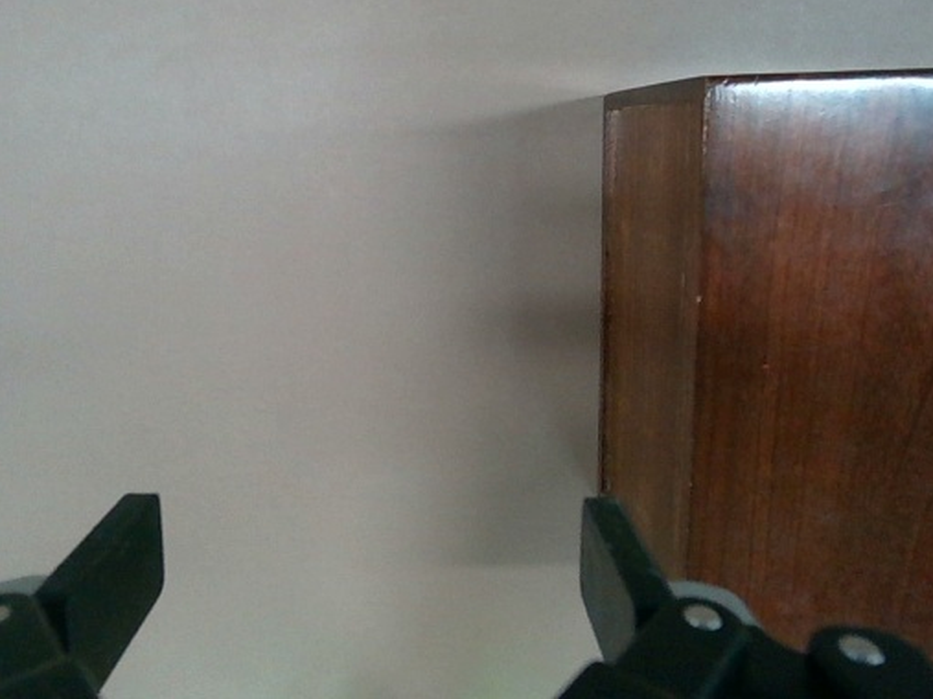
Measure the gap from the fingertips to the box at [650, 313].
~33.6 cm
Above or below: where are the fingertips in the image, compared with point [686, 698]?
above
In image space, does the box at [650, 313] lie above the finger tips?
yes
